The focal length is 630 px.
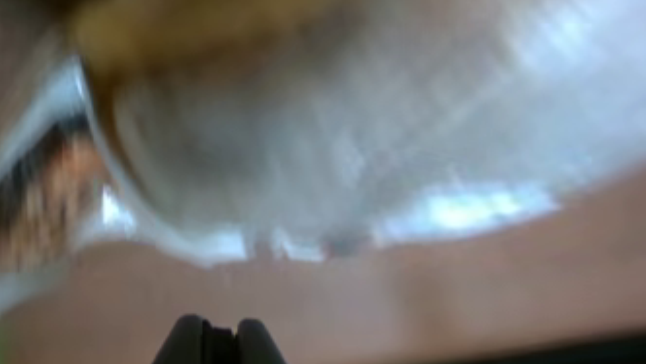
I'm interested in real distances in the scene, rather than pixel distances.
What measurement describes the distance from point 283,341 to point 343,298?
4.4 centimetres

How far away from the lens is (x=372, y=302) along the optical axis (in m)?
0.250

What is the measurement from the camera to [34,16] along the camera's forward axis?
11.2cm

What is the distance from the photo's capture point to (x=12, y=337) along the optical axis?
236 mm

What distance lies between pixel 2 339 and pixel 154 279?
0.255 ft

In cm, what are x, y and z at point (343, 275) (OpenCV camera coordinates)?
(0.6, 3.2, 22.7)

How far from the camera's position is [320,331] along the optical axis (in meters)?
0.268

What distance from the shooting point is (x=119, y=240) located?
185 millimetres

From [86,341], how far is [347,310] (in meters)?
0.104

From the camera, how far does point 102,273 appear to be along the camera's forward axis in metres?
0.202

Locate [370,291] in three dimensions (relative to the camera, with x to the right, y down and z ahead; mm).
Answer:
(16, 39, 241)

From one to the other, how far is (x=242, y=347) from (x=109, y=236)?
0.113 m

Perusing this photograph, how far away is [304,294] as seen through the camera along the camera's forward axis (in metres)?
0.235

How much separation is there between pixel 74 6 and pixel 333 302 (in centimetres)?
16.1

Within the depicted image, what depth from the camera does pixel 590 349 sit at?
316 mm

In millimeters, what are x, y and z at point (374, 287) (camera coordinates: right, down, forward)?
(17, 37, 238)

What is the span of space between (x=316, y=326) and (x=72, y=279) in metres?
0.102

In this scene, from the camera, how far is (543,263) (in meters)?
0.240
